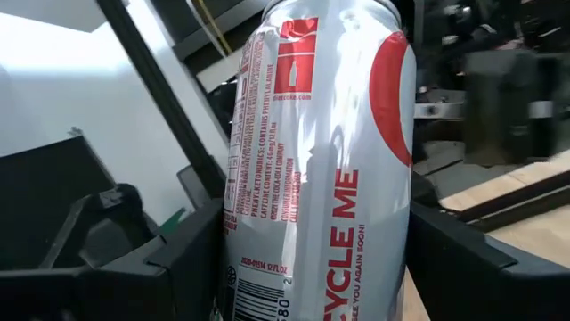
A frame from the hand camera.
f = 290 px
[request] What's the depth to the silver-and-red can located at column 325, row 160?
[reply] 0.076 meters
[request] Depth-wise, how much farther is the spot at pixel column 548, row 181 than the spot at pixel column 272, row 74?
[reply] 0.515 meters
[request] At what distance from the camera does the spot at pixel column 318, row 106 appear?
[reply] 0.078 meters
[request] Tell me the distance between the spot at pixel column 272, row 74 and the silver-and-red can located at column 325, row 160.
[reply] 0.029 meters
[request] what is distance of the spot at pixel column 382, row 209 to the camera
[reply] 0.078 meters
